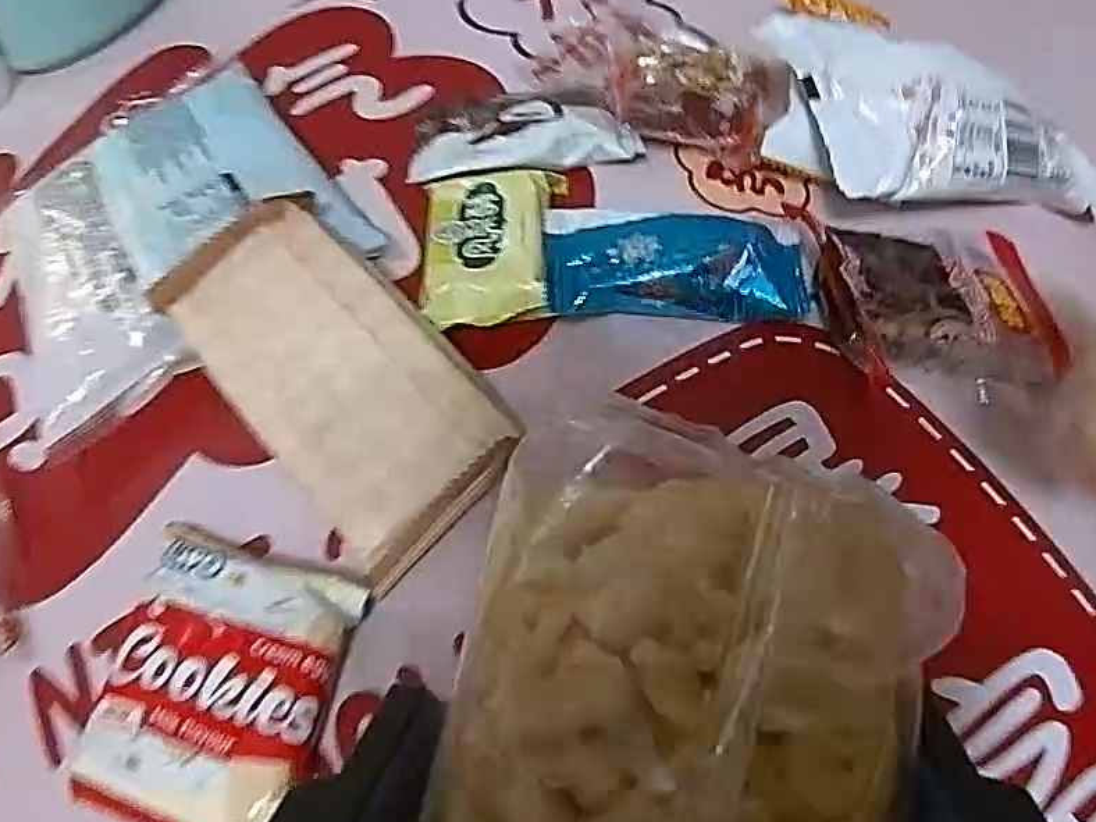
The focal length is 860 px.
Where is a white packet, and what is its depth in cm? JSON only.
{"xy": [918, 124], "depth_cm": 24.4}
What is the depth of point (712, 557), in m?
0.101
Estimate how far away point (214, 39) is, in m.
0.362
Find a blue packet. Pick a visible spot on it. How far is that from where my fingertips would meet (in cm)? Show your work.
Where the fingertips would meet: pixel (644, 710), depth ≈ 13.1 cm
Blue packet: pixel (725, 269), depth ≈ 24.4 cm
Forward = object depth − fingertip depth = 24.4 − 13.1 = 11.3 cm
Right of the fingertips ≈ 2.3 cm
Down from the fingertips ≈ -9.9 cm
Straight-line distance = √(forward² + right² + down²) = √(11.3² + 2.3² + (-9.9)²) = 15.2 cm
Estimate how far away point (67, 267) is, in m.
0.244
